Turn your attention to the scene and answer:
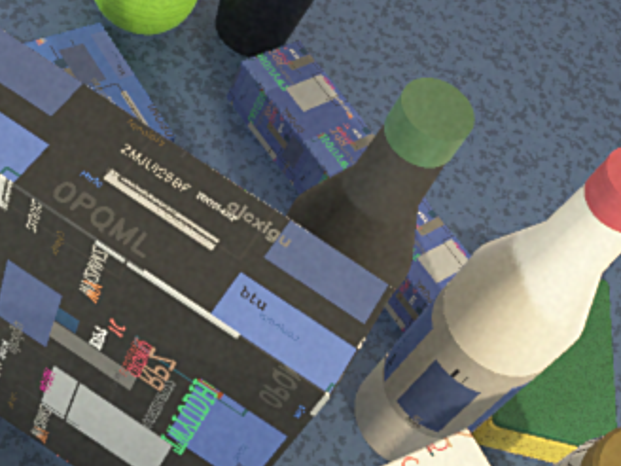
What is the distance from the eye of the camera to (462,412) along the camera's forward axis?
1.881ft

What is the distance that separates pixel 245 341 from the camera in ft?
1.383

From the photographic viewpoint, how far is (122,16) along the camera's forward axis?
69.8cm

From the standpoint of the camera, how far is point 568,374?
2.170ft

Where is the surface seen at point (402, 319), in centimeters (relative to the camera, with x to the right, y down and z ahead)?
(5.2, 4.9, 67.3)

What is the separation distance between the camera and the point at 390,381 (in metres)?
0.597

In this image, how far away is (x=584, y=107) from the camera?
831 mm

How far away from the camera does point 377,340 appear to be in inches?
26.33

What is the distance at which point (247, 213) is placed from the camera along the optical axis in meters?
0.451

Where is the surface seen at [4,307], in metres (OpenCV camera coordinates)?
(-0.130, 0.032, 0.489)

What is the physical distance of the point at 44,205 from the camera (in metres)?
0.423
